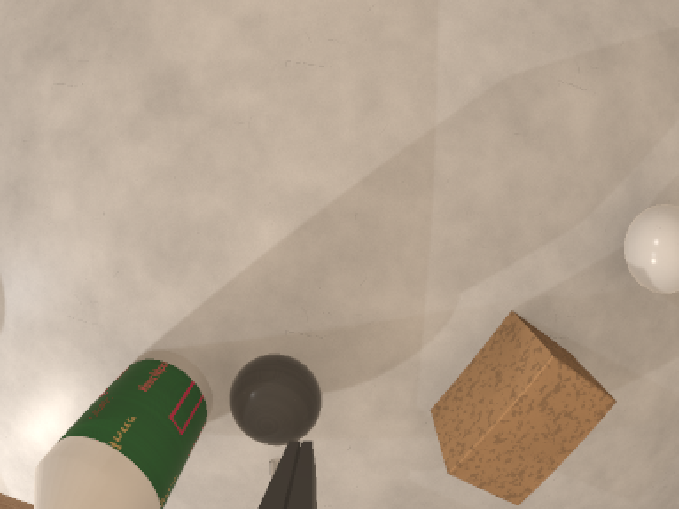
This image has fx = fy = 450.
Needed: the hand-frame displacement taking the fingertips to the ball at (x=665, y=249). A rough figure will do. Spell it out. right one hundred ninety-three millimetres, up thirty-seven millimetres and forward one hundred ten millimetres
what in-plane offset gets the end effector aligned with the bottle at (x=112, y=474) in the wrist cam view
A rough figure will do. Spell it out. left ninety-seven millimetres and down fifty-five millimetres
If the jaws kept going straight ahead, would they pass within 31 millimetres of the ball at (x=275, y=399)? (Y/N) N
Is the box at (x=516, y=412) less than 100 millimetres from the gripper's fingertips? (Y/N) N
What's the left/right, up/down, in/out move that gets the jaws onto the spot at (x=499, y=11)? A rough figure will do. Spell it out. right one hundred millimetres, up one hundred seventy-three millimetres and forward one hundred fifty-nine millimetres
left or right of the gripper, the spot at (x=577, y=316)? right
